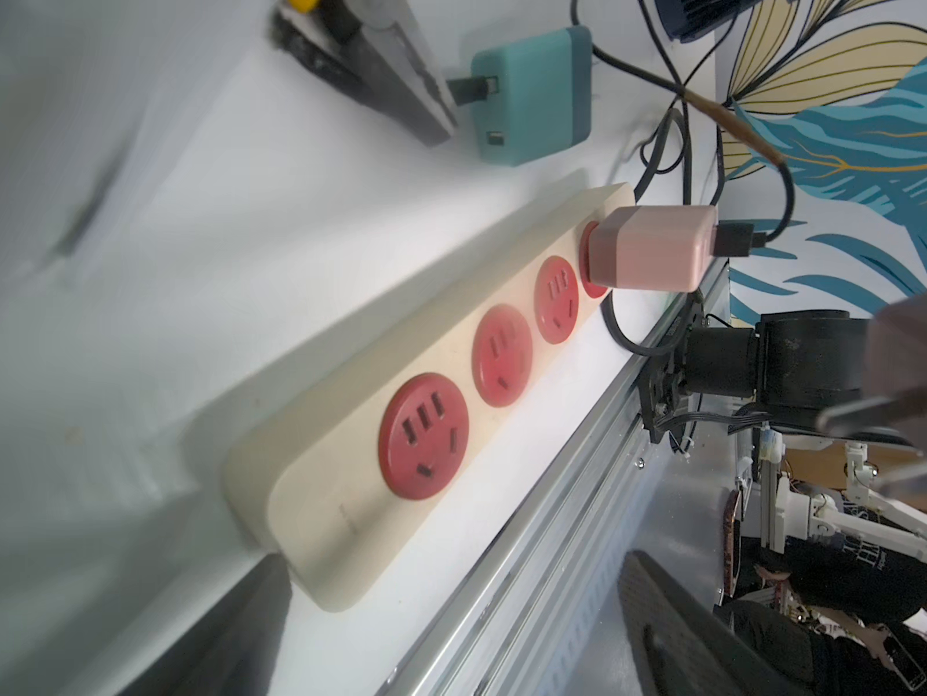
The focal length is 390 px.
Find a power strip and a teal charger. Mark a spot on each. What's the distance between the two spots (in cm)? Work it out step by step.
Power strip: at (336, 479), depth ≈ 10.3 cm
Teal charger: at (533, 112), depth ≈ 15.6 cm
Offset in the image plane ≈ 13.6 cm
Depth offset = 15.6 - 10.3 = 5.3 cm
Distance = √(offset in the image plane² + depth offset²) = √(13.6² + 5.3²) = 14.6 cm
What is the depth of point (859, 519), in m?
1.010
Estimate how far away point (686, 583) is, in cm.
49.4
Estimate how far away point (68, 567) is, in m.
0.085
